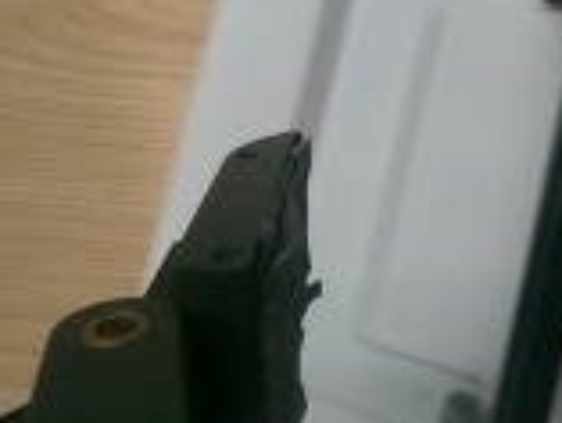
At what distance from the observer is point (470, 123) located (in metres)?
0.168

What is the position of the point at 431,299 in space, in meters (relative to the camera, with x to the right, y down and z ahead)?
(0.033, 0.019, 0.168)

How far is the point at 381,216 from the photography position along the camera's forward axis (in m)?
0.178

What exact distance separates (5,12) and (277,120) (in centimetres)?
14.2

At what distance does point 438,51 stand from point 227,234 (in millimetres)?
109

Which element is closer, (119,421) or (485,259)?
(119,421)

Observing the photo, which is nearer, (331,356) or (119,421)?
(119,421)

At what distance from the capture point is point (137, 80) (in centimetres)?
25.0

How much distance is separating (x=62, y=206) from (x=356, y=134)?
0.384 feet

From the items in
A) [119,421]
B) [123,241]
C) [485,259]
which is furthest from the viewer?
[123,241]

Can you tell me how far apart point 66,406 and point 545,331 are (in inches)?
2.92

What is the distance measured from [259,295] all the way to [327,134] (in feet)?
0.377

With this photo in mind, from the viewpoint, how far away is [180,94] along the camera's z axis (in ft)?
0.793

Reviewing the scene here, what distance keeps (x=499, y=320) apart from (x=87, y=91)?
0.526 ft

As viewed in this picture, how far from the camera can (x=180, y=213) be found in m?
0.203

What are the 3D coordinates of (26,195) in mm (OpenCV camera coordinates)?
(-82, -6, 270)

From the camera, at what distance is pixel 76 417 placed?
6.5cm

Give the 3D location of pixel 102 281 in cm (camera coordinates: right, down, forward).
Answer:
(-5.4, 2.1, 25.1)

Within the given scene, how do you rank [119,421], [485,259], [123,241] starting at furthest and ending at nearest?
[123,241]
[485,259]
[119,421]

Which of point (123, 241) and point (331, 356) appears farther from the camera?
point (123, 241)

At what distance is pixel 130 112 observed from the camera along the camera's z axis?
0.251 metres

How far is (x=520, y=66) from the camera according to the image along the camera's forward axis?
0.538 ft

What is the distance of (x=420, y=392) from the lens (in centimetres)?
16.7
